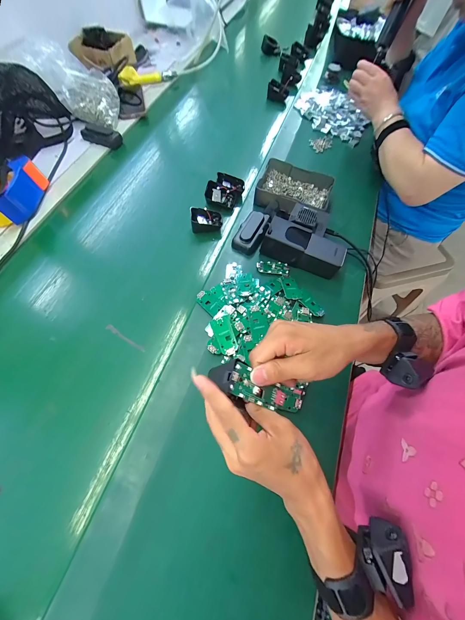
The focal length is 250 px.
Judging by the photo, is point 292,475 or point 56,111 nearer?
point 292,475

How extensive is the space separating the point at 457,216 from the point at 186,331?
2.427ft

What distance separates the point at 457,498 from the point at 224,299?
361mm

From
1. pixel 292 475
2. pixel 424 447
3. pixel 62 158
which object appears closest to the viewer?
pixel 292 475

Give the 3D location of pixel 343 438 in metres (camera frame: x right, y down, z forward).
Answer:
(0.197, 0.227, 0.443)

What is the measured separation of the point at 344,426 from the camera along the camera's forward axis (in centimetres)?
45.8

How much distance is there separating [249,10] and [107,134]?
3.450 ft

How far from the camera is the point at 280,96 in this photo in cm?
78.3

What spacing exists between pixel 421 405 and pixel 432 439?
0.04m

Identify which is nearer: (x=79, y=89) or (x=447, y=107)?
(x=447, y=107)

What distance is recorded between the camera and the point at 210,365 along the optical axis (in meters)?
0.42

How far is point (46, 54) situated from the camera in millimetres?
619

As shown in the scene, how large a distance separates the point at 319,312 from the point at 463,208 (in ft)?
1.69

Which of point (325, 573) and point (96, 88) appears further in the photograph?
point (96, 88)

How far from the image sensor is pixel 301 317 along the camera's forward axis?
45.1cm

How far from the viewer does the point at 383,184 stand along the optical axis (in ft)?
2.15

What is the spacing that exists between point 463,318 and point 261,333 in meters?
0.27

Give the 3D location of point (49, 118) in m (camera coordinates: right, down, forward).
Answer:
(-0.512, -0.534, 0.700)

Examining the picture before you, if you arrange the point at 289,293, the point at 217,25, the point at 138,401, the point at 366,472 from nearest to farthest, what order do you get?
the point at 366,472 < the point at 138,401 < the point at 289,293 < the point at 217,25

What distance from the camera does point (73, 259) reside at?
1.823 ft

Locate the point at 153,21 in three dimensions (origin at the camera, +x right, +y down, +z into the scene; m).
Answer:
(-0.325, -1.183, 1.026)

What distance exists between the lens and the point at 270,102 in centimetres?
77.9

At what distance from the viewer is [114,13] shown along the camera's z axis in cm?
88.0
